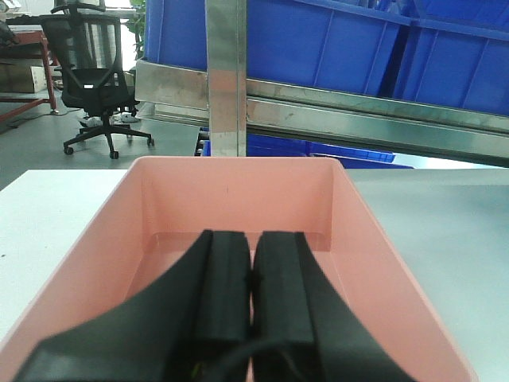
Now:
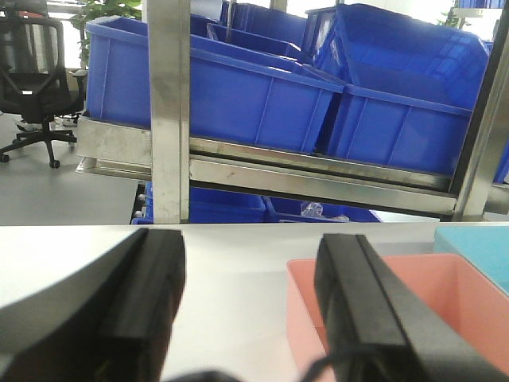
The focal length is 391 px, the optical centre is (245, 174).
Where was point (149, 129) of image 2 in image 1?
[205, 70]
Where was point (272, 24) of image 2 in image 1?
out of view
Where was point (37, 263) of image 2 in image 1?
[101, 196]
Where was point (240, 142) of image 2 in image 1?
[298, 84]
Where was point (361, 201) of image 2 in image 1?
[432, 145]
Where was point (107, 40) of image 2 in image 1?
out of view
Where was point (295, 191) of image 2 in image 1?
[358, 134]
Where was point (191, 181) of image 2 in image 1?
[248, 123]
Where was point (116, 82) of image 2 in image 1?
[172, 23]
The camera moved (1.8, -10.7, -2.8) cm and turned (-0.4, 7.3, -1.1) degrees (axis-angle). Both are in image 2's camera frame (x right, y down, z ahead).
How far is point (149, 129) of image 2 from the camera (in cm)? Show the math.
In image 1: (205, 70)
Lens distortion: small
With the camera's turn undone = (205, 70) rotated by (0.4, -7.3, 1.1) degrees = (156, 64)
Disparity in y = 64 - 129 = -65 px
Pixels from centre = 64 - 174 = -110 px
Depth = (focal length * move down - pixels from centre * move ahead) / disparity = (391 * (-10.7) - (-110) * (-2.8)) / (-65) = (-4183.7 - 308) / (-65) = -4491.7 / (-65) = 69.1 cm
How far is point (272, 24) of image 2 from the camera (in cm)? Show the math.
In image 1: out of view, so can't triangulate
Depth by eye: about 128.6 cm
